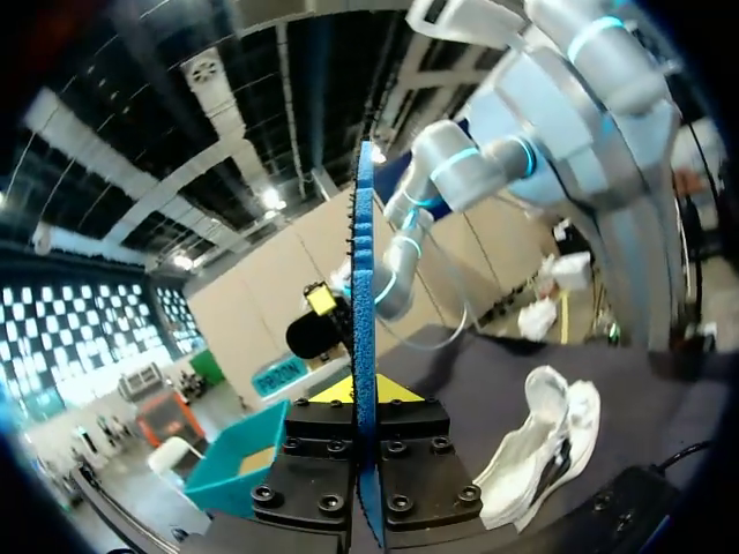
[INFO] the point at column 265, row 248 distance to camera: 229.4 centimeters
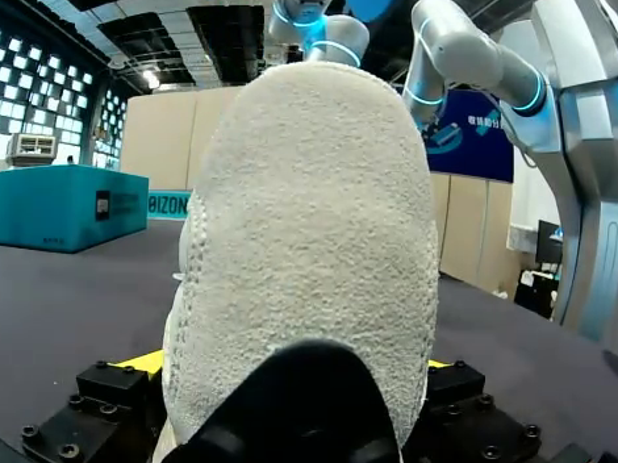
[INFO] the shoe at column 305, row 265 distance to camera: 6.1 centimeters
